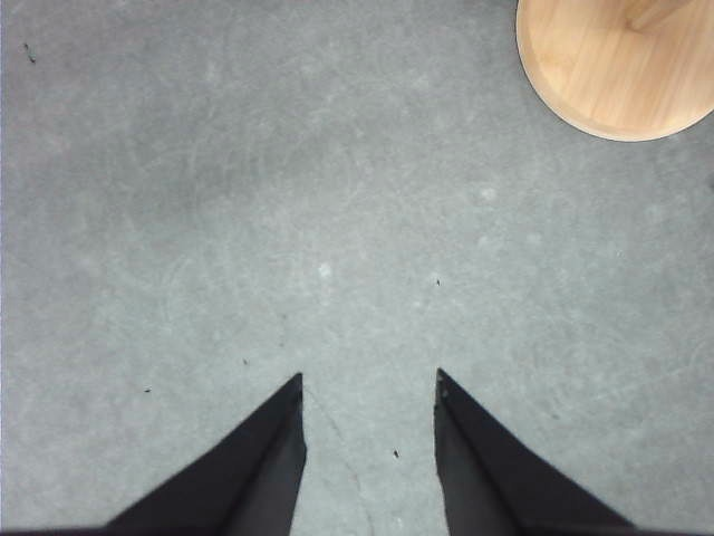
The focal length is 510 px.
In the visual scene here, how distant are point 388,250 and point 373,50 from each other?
0.138 meters

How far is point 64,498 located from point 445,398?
0.378 meters

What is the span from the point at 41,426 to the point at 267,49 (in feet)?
1.031

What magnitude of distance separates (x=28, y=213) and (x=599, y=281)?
1.331 ft

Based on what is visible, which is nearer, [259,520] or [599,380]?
[259,520]

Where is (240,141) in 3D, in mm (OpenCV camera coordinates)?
(-92, -88, 357)

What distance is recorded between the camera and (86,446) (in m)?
0.368

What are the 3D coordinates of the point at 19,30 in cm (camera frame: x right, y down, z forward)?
(-25.1, -16.8, 35.9)

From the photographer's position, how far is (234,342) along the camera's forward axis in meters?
0.362

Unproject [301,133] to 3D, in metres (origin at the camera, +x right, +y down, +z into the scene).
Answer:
(-0.049, -0.094, 0.355)

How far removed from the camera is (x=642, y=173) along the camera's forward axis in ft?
1.142

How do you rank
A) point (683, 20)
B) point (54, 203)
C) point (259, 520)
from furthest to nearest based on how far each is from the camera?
point (54, 203)
point (683, 20)
point (259, 520)

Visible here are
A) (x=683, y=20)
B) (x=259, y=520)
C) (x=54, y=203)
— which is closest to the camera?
(x=259, y=520)

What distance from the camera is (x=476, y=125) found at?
1.150ft

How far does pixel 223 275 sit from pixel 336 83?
0.512 feet

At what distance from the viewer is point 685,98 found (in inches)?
13.18

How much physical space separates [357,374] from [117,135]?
9.41 inches

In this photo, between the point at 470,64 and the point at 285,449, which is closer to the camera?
the point at 285,449

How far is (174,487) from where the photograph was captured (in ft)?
0.259

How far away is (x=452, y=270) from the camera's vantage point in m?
0.355

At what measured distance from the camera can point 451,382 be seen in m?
0.122

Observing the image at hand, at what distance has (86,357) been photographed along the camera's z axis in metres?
0.366

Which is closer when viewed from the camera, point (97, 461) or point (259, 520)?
point (259, 520)
